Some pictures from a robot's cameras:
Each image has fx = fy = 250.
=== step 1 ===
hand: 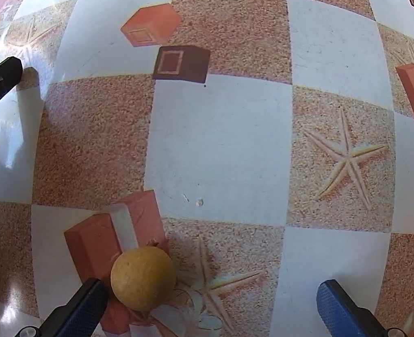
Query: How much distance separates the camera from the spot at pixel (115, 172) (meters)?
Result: 0.125 m
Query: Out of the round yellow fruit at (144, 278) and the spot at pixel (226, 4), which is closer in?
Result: The round yellow fruit at (144, 278)
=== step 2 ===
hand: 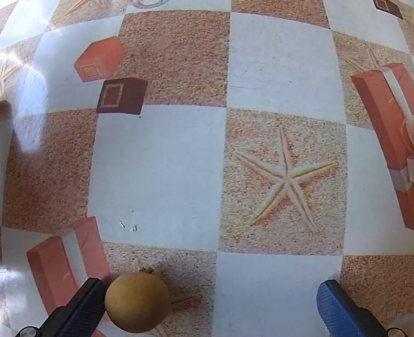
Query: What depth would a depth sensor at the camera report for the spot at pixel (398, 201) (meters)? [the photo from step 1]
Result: 0.119 m
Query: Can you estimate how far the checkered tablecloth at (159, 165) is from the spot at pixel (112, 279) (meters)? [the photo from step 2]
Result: 0.067 m
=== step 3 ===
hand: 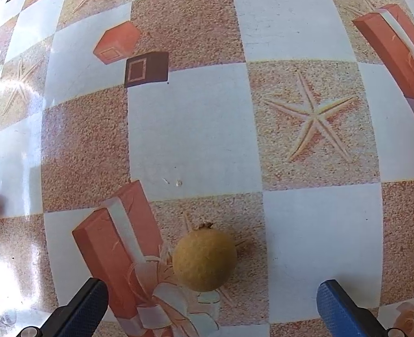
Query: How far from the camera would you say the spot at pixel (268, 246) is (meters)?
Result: 0.126 m
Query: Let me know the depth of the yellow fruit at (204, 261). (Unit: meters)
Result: 0.105 m
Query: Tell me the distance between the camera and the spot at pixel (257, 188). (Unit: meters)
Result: 0.130 m
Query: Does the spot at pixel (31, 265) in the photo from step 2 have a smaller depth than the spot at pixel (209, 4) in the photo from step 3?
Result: Yes
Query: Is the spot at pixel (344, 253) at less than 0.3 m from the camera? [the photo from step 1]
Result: Yes
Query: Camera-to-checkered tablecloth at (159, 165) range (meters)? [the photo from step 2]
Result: 0.130 m
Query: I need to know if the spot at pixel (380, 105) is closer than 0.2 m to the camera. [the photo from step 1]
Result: Yes
